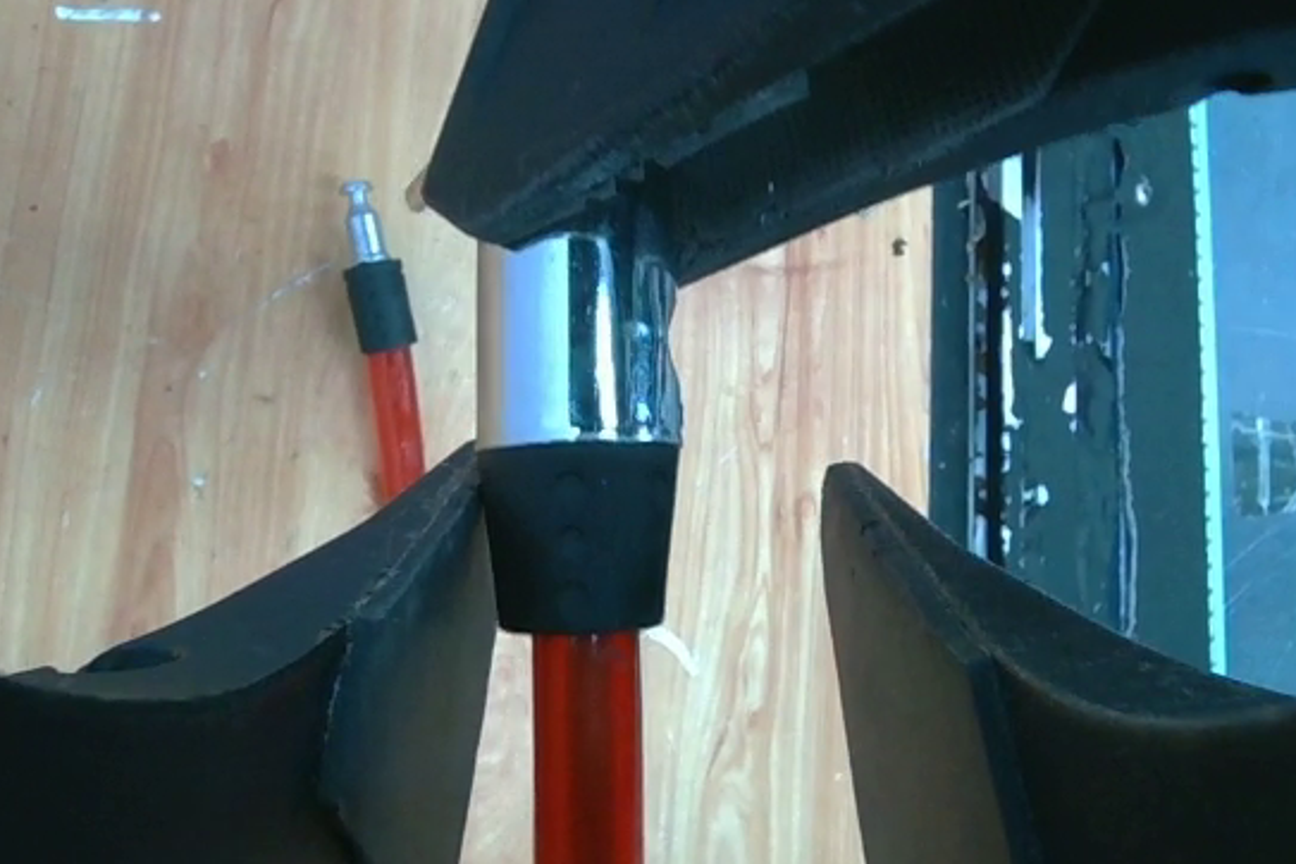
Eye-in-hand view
The black rubber sleeve at (x=576, y=500) width? Report lengths in meters. Roughly is fine. Answer: 0.02
